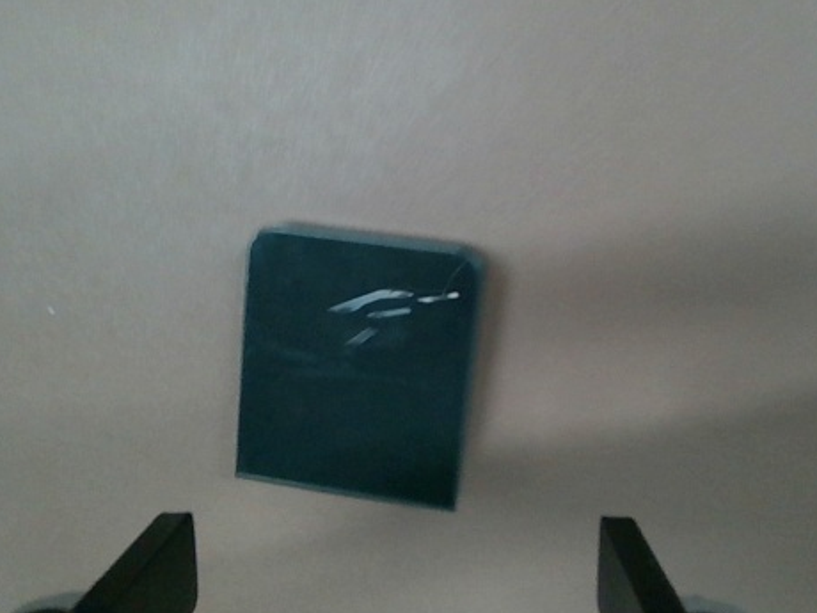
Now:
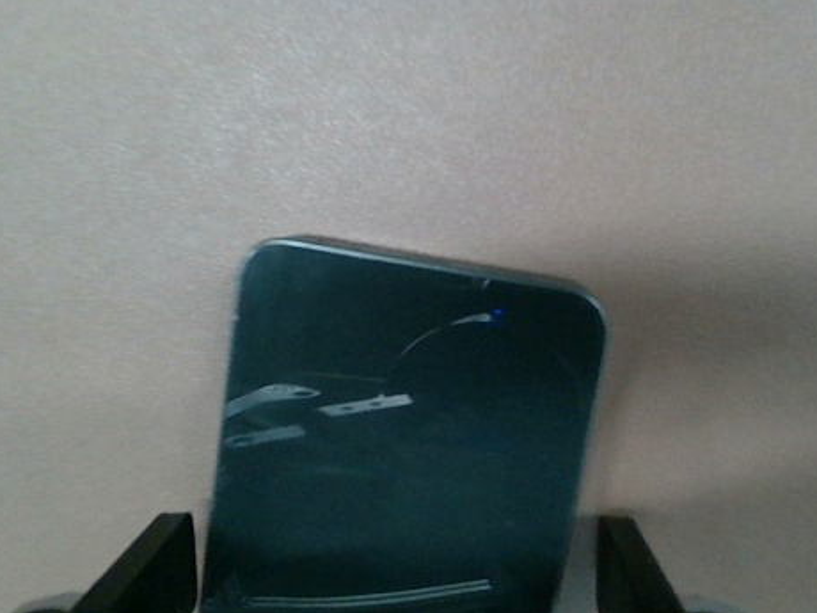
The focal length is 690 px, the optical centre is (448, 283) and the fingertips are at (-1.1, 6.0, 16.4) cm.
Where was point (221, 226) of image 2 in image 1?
[228, 218]
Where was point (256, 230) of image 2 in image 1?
[257, 219]
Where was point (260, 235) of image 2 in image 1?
[259, 224]
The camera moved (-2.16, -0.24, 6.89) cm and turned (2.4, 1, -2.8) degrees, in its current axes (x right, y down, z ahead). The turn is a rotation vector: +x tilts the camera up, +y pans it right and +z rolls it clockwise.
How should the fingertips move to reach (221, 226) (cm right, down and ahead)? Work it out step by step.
In image 1: (228, 218)
Lens distortion: small
With the camera's turn undone = (228, 218) rotated by (-2.4, -1, 2.8) degrees = (218, 236)
Parallax in y = 236 − 226 = 10 px
Pixels from centre = 236 − 283 = -47 px
Depth = (focal length × move down − pixels from centre × move ahead) / parallax = (690 × (-0.24) − (-47) × 6.89) / 10 = (-165.6 − (-323.83)) / 10 = 158.23 / 10 = 15.8 cm
Right of the camera = (x − centre x) × depth / focal length = (221 − 448) × 15.8 / 690 = -5.2 cm
Down from the camera = (y − centre y) × depth / focal length = (226 − 283) × 15.8 / 690 = -1.3 cm
From the fingertips = (right, down, depth) − fingertips = (-5.2, -1.3, 15.8) − (-1.1, 6.0, 16.4) = (-4.1, -7.3, -0.6) cm
If I closed now, would that point be between the fingertips? no
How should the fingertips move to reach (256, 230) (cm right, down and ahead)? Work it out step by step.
In image 1: (257, 219)
Lens distortion: small
With the camera's turn undone = (257, 219) rotated by (-2.4, -1, 2.8) degrees = (247, 238)
Parallax in x = 247 − 256 = -9 px, too small to triangulate
Depth by eye ≈ 15.0 cm
Right of the camera = (x − centre x) × depth / focal length = (256 − 448) × 15.0 / 690 = -4.2 cm
Down from the camera = (y − centre y) × depth / focal length = (230 − 283) × 15.0 / 690 = -1.2 cm
From the fingertips = (right, down, depth) − fingertips = (-4.2, -1.2, 15.0) − (-1.1, 6.0, 16.4) = (-3.1, -7.2, -1.4) cm
If I closed now, would that point be between the fingertips? no
